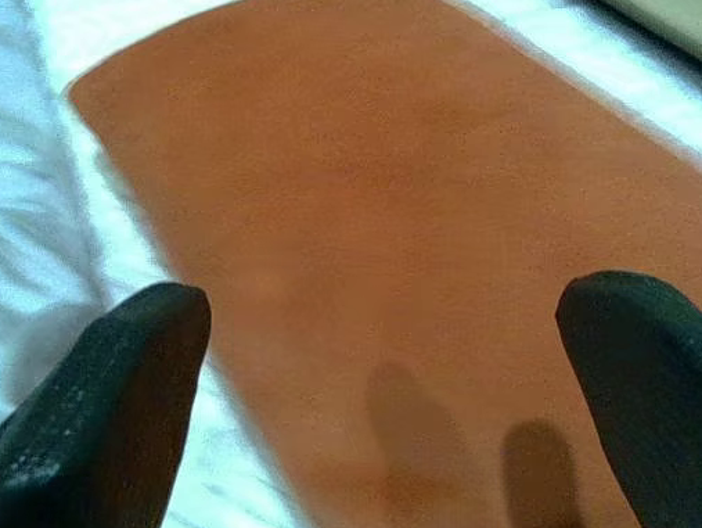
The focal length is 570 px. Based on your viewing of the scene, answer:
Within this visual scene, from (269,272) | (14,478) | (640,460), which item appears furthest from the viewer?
(269,272)

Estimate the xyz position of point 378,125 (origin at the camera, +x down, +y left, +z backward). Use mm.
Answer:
(-61, -12, -244)

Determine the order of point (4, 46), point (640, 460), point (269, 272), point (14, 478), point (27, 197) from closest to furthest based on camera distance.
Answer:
point (14, 478) → point (640, 460) → point (269, 272) → point (27, 197) → point (4, 46)

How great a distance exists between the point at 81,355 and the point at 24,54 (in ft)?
1.184

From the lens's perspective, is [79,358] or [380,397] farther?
[380,397]

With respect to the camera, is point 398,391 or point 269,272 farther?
point 269,272

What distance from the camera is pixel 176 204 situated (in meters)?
0.240

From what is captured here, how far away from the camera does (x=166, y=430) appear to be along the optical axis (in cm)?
8.0

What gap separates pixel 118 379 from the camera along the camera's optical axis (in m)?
0.066

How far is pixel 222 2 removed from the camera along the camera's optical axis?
0.436 meters

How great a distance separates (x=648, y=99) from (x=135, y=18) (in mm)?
391

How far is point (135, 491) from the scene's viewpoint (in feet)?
0.226

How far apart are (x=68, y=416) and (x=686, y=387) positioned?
7.3 centimetres

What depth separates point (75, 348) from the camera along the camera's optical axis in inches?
2.87

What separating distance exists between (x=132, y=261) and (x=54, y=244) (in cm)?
5.1

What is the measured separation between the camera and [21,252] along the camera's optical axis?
8.68 inches

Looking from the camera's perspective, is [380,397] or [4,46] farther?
[4,46]

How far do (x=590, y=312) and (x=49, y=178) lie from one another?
27.0 cm

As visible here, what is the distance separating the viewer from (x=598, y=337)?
90 millimetres

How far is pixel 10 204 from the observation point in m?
0.247

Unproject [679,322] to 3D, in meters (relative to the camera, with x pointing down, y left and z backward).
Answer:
(0.008, -0.044, -0.073)

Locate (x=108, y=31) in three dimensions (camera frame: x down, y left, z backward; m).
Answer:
(-0.173, 0.180, -0.402)

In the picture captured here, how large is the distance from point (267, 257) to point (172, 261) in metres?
0.046
